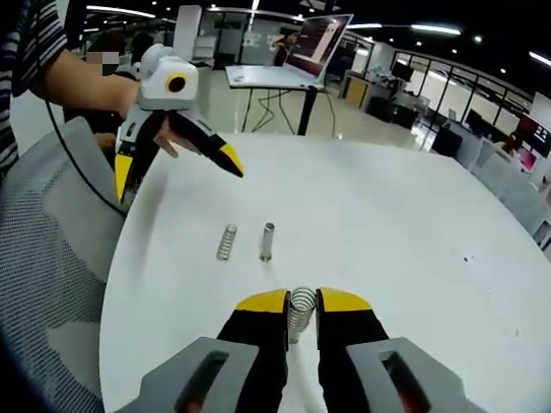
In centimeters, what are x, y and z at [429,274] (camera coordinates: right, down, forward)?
(24.3, 11.3, 26.7)

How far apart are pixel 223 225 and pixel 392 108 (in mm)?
5154

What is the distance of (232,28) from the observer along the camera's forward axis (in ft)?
13.42

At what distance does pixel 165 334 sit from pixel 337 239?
0.868ft

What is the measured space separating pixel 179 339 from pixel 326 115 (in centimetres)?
398.0

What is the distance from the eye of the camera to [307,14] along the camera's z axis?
3.92m

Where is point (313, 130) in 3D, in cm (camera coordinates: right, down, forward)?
(51.8, -107.3, 286.8)

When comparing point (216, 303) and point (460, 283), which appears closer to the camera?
point (216, 303)

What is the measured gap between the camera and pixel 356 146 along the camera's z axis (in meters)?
0.62

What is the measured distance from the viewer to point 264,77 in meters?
0.56

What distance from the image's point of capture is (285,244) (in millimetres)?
296

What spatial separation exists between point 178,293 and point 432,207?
21.23 inches

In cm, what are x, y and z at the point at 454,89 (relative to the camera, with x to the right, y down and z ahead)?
(444.6, -294.4, 340.6)

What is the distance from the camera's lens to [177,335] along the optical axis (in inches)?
6.97

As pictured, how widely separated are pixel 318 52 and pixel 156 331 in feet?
2.44

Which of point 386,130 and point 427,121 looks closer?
point 386,130

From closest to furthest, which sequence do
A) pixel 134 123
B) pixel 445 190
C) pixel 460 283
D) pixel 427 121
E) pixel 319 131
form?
pixel 134 123, pixel 460 283, pixel 445 190, pixel 319 131, pixel 427 121

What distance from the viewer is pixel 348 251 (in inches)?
11.69

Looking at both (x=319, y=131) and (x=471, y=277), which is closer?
(x=471, y=277)

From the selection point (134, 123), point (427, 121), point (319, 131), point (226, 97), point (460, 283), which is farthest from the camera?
point (427, 121)

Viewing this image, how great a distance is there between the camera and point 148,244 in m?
0.26

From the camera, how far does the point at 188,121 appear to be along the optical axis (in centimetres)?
25.8

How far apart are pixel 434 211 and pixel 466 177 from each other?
1.699 feet
